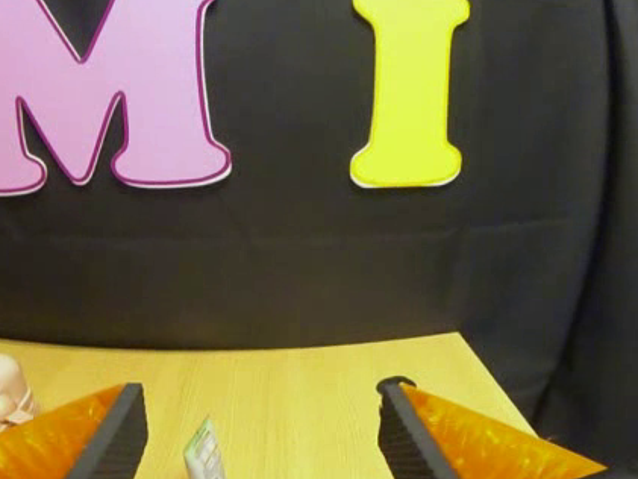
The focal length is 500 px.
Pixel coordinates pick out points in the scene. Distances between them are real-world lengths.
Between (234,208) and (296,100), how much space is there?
0.172 m

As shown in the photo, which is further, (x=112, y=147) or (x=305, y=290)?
(x=305, y=290)

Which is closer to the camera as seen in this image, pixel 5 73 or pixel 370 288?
pixel 5 73

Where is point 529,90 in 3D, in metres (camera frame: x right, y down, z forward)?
(0.312, -0.231, 0.630)

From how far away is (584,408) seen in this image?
77.1 cm

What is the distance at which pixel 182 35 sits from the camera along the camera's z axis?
1.650 ft

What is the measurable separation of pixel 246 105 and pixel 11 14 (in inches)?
12.94

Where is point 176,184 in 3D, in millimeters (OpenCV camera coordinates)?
(-174, -75, 578)

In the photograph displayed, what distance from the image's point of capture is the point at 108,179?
562 mm

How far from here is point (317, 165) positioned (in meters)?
0.608

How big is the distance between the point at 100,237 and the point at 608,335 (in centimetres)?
82.7

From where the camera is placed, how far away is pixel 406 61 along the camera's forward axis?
22.68 inches

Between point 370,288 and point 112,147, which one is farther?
point 370,288

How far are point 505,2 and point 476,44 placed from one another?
9.2 cm

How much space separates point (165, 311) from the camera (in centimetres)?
67.2

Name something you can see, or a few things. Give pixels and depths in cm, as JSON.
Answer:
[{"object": "white tube", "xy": [203, 469], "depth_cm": 36.0}]

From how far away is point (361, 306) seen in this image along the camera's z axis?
71.7 cm

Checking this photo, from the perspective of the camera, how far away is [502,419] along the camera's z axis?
1.822 ft
